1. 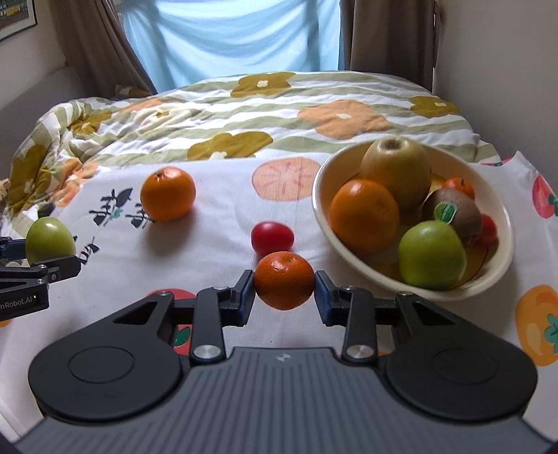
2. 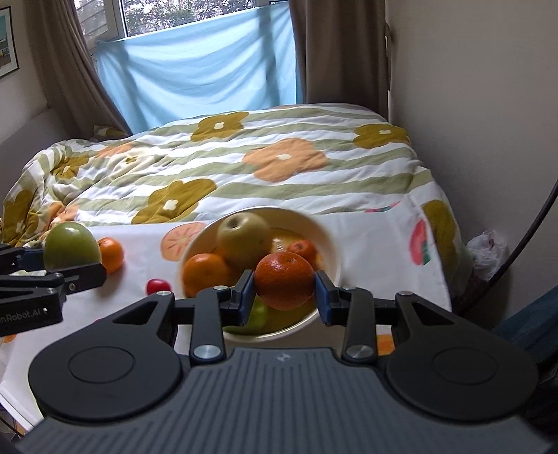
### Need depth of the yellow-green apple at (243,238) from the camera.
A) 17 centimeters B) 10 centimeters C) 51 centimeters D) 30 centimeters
D)

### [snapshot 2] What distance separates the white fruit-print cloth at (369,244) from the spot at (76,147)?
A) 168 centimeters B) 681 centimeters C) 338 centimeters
A)

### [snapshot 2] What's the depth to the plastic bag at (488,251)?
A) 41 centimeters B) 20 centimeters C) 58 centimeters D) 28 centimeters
C)

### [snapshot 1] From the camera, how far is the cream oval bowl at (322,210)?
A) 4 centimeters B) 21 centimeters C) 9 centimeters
B)

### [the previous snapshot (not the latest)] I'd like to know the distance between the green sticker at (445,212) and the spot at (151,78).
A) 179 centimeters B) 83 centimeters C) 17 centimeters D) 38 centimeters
A)

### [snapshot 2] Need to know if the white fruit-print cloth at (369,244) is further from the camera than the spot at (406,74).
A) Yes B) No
B)

